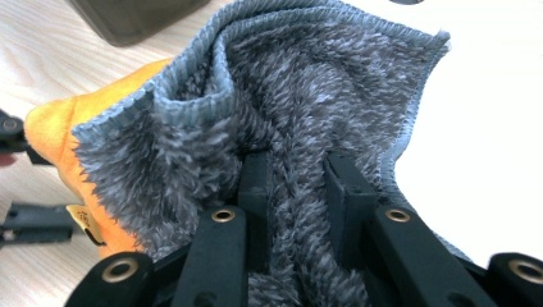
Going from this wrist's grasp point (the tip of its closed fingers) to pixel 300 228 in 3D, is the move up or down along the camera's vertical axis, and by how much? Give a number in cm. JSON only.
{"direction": "down", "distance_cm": 1.9}

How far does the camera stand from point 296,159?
4.29 inches

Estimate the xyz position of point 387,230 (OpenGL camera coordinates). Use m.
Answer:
(0.028, -0.018, -0.066)

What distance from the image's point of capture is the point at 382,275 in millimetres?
69

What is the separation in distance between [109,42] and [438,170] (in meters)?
0.307

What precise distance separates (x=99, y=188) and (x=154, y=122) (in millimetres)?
26

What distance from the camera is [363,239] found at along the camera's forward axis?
0.079 metres

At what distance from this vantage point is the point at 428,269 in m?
0.054

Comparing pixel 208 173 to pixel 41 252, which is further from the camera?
pixel 41 252

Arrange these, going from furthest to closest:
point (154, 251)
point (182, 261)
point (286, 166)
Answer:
point (286, 166)
point (154, 251)
point (182, 261)

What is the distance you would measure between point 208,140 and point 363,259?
0.182 feet

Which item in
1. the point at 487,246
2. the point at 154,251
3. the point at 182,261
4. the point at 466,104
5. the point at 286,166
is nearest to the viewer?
the point at 182,261

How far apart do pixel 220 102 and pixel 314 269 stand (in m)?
0.060

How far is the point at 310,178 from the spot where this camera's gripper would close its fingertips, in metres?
0.010

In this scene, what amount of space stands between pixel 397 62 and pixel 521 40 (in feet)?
0.759

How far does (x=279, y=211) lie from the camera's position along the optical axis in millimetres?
99

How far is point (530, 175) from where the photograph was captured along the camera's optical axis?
7.55 inches

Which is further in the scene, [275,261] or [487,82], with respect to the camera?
[487,82]

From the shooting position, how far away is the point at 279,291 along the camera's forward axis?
0.088m

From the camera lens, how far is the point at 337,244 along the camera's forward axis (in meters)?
0.084

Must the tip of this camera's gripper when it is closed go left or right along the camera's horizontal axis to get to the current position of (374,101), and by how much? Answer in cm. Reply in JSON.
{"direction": "right", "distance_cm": 3.8}

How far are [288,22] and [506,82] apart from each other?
234mm

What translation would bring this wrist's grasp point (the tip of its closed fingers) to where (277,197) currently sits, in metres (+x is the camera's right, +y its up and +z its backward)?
(-0.007, -0.010, 0.011)

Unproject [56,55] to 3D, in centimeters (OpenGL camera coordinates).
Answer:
(-20.7, 9.5, -26.7)

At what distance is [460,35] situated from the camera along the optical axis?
0.258 meters

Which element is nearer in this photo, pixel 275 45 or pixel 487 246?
pixel 275 45

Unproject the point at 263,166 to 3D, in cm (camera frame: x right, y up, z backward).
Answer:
(-0.2, -0.4, -8.9)
